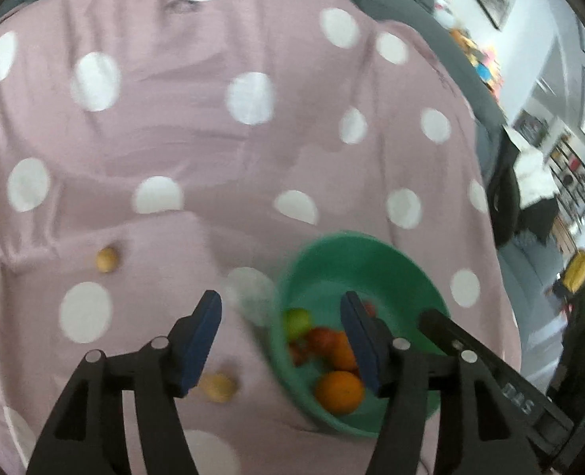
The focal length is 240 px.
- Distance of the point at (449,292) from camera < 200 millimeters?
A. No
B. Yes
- A
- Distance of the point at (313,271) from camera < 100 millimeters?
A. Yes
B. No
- B
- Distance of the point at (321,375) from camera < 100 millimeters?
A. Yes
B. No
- B
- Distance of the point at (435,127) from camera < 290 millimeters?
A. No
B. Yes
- A
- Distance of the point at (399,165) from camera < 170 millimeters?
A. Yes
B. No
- B
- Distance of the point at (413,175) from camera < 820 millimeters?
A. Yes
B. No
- A
